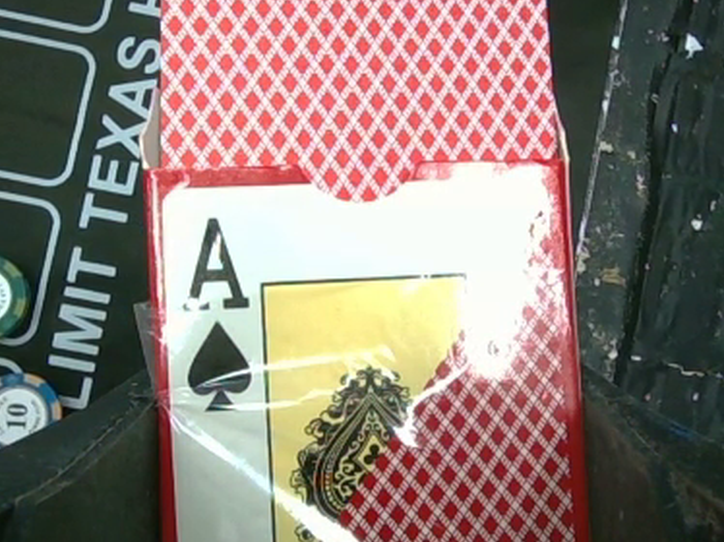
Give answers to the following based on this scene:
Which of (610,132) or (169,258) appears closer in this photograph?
(169,258)

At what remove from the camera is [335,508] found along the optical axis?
0.109 meters

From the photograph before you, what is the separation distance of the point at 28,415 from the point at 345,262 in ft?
0.960

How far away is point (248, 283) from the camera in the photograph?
0.366ft

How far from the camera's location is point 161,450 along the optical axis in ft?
0.354

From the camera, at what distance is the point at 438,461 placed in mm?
111

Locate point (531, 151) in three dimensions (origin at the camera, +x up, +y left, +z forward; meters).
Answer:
(0.019, -0.027, 0.118)

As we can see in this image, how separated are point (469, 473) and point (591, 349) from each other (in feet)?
0.991

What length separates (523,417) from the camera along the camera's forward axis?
0.370ft

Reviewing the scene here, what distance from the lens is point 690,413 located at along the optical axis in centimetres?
38.7

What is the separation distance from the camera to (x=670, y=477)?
0.271 ft

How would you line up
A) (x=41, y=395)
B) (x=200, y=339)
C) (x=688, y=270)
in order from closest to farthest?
(x=200, y=339)
(x=41, y=395)
(x=688, y=270)

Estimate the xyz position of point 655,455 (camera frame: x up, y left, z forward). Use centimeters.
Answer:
(-2.2, -3.5, 8.8)

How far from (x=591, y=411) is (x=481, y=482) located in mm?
19

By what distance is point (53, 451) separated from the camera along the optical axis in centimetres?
9.1

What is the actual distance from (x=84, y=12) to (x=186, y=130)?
31.1cm

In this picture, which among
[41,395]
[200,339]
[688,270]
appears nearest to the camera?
[200,339]

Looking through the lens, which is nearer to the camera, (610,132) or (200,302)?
(200,302)

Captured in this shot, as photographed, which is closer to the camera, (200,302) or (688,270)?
(200,302)

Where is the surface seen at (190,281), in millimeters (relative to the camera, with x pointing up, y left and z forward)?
(-2, 25, 111)

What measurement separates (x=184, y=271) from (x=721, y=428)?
1.175ft

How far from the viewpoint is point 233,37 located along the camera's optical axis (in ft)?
0.385

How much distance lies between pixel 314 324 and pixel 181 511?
3.2 centimetres
